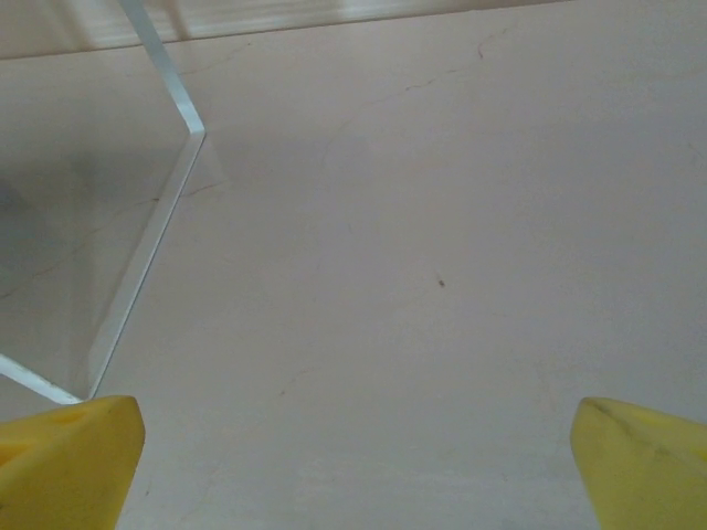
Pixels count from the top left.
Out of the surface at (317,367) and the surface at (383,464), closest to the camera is the surface at (383,464).
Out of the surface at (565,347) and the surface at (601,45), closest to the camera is the surface at (565,347).
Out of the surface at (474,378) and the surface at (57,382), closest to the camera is the surface at (474,378).
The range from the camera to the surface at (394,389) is 174 mm.
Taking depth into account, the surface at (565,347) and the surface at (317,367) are 102 mm apart.
